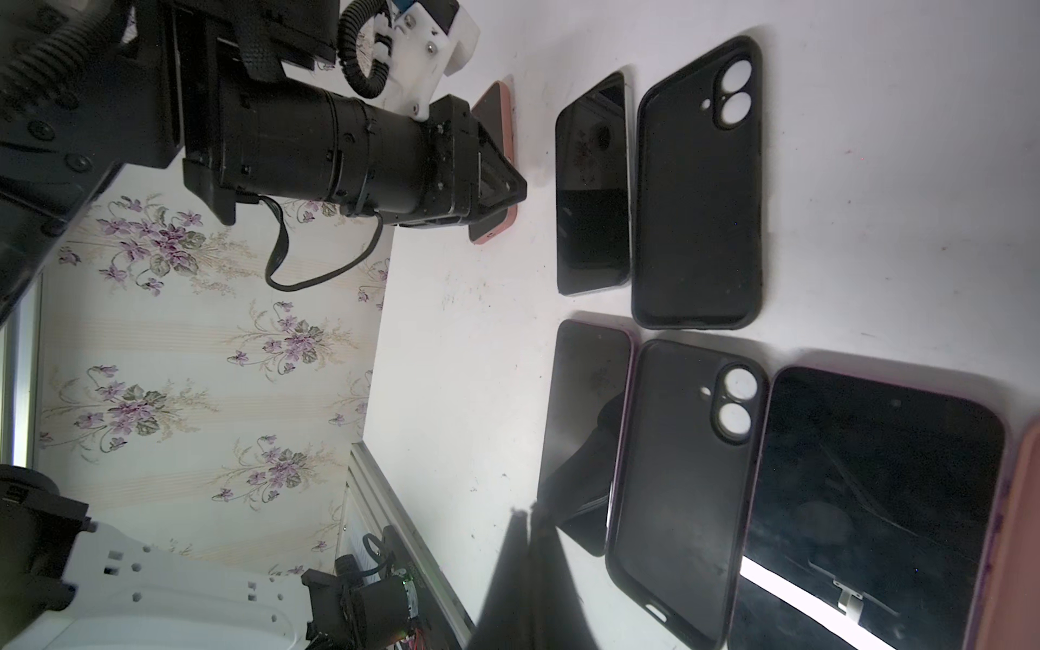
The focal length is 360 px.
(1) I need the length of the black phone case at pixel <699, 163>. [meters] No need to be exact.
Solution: 0.15 m
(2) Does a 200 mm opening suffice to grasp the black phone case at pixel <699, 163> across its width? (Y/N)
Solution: Y
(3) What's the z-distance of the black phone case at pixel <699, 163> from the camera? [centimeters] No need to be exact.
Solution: 22 cm
